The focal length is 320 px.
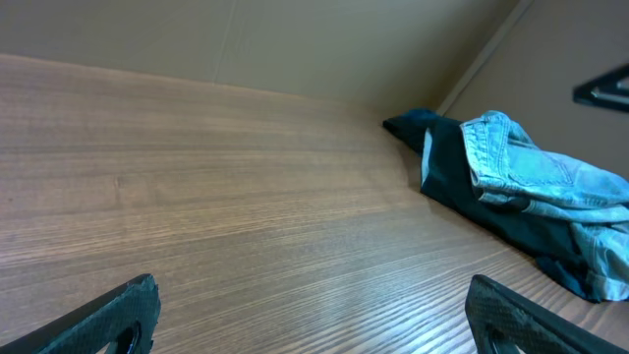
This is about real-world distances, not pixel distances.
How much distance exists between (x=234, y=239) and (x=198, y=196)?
0.234 ft

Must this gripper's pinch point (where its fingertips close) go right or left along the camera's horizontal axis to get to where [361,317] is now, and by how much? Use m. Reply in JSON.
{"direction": "right", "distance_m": 0.045}

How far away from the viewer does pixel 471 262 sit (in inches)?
18.13

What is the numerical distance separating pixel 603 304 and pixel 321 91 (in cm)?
66.1

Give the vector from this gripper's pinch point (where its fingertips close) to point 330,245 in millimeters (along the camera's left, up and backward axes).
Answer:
(-18, -46, -283)

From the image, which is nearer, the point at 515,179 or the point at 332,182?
the point at 332,182

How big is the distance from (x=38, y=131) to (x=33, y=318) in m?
0.23

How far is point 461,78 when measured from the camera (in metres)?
1.00

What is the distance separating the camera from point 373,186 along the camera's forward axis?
53.2 cm

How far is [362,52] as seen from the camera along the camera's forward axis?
74.9 cm

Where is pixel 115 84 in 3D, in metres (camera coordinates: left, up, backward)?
(0.307, 0.144, -0.484)

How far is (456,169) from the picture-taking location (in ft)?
1.92

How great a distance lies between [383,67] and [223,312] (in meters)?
0.72

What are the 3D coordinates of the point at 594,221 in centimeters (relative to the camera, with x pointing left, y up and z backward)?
(-47.2, -7.4, -53.7)

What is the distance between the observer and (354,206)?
0.46 metres

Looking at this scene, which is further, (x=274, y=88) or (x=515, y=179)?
(x=274, y=88)

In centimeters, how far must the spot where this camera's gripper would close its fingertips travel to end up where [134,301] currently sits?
4.8

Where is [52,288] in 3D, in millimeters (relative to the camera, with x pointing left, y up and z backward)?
(192, -81, -230)

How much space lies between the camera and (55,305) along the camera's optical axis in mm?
223

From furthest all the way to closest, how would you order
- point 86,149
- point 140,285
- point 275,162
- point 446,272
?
1. point 275,162
2. point 446,272
3. point 86,149
4. point 140,285

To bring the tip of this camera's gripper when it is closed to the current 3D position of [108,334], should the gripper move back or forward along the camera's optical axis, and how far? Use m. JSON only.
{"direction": "back", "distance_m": 0.022}

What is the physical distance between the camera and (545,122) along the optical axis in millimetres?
825

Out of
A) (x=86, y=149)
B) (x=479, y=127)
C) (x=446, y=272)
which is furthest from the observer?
(x=479, y=127)

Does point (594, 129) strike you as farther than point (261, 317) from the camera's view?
Yes

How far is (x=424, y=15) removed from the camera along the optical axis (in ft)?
2.51

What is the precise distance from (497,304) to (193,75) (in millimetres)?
620

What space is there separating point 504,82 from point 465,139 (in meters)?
0.45
